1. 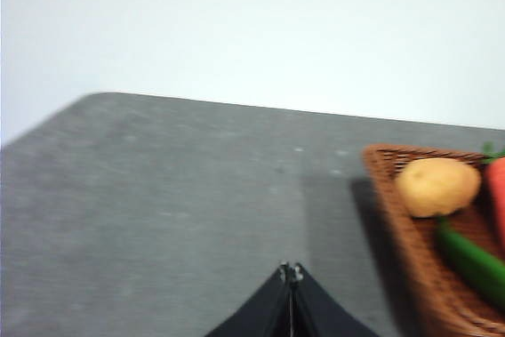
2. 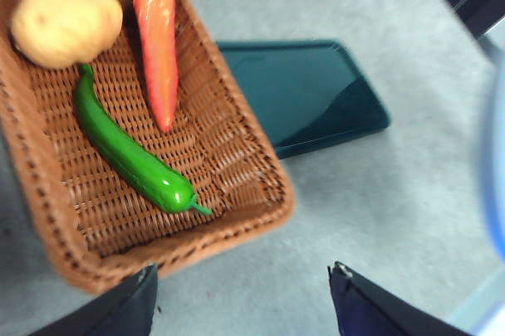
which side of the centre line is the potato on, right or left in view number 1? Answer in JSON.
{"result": "right"}
